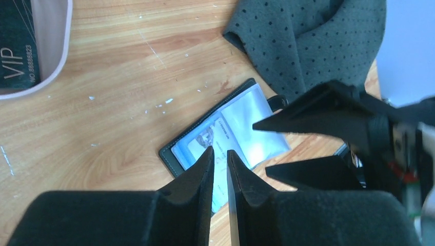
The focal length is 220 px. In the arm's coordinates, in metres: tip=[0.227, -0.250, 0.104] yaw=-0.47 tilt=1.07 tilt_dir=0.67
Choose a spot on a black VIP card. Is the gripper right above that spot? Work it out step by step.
Black VIP card: at (16, 46)
Spot straight below the gripper: (165, 146)
Error right in the picture ~ -0.113 m
Error up in the picture ~ 0.068 m
Picture right, in the arm's axes = (cos(yaw), sin(yaw)) = (cos(-0.47), sin(-0.47)) = (0.892, -0.453)
Picture up, in the arm's axes = (-sin(yaw), cos(yaw)) = (0.453, 0.892)
Move = error right * picture right + error up * picture up = -0.113 * (0.892, -0.453) + 0.068 * (0.453, 0.892) = (-0.070, 0.112) m
Target = tip + move = (0.227, -0.250) + (-0.070, 0.112) = (0.157, -0.138) m
Length of the move = sqrt((-0.070)**2 + 0.112**2) = 0.132 m
Lined up (within 0.02 m)? 0.132 >= 0.02, so no
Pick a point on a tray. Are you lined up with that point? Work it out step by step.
Tray: at (52, 46)
Spot straight below the gripper: (165, 146)
Error right in the picture ~ -0.096 m
Error up in the picture ~ 0.076 m
Picture right, in the arm's axes = (cos(yaw), sin(yaw)) = (cos(-0.47), sin(-0.47)) = (0.892, -0.453)
Picture up, in the arm's axes = (-sin(yaw), cos(yaw)) = (0.453, 0.892)
Move = error right * picture right + error up * picture up = -0.096 * (0.892, -0.453) + 0.076 * (0.453, 0.892) = (-0.051, 0.111) m
Target = tip + move = (0.227, -0.250) + (-0.051, 0.111) = (0.176, -0.139) m
Length of the move = sqrt((-0.051)**2 + 0.111**2) = 0.122 m
Lined up (within 0.02 m)? 0.122 >= 0.02, so no
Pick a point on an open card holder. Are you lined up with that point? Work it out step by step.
Open card holder: at (246, 119)
Spot straight below the gripper: (165, 146)
Error right in the picture ~ 0.103 m
Error up in the picture ~ 0.033 m
Picture right, in the arm's axes = (cos(yaw), sin(yaw)) = (cos(-0.47), sin(-0.47)) = (0.892, -0.453)
Picture up, in the arm's axes = (-sin(yaw), cos(yaw)) = (0.453, 0.892)
Move = error right * picture right + error up * picture up = 0.103 * (0.892, -0.453) + 0.033 * (0.453, 0.892) = (0.107, -0.017) m
Target = tip + move = (0.227, -0.250) + (0.107, -0.017) = (0.334, -0.267) m
Length of the move = sqrt(0.107**2 + (-0.017)**2) = 0.108 m
Lined up (within 0.02 m)? 0.108 >= 0.02, so no
